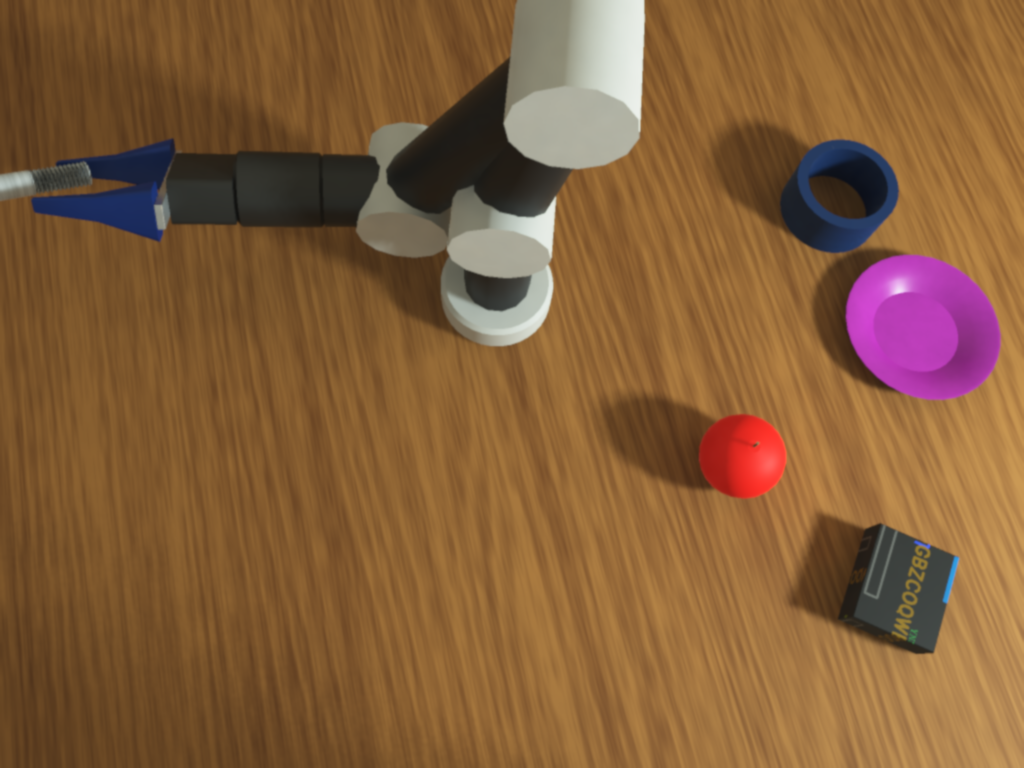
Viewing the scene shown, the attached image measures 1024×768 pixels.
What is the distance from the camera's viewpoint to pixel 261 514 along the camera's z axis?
0.742 meters

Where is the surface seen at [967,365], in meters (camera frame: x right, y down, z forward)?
(0.422, -0.017, 0.809)

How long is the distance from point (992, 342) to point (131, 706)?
2.660ft

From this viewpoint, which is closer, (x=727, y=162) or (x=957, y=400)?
(x=957, y=400)

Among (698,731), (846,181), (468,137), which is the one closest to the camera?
(468,137)

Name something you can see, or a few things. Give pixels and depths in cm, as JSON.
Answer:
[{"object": "plate", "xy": [923, 327], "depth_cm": 82.7}]

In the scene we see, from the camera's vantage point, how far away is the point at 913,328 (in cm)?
82.6

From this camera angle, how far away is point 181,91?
2.859ft

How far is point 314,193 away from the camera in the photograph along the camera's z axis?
0.698 meters

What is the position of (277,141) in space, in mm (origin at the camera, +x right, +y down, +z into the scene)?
(-230, -238, 859)

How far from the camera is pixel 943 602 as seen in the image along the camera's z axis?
71.8 cm

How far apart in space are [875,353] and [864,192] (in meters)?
0.172

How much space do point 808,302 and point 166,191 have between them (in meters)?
0.577

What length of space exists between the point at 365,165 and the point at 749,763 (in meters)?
0.571

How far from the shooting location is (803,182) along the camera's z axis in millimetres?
820

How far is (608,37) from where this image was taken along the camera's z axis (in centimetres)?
47.4

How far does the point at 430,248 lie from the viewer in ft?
2.440
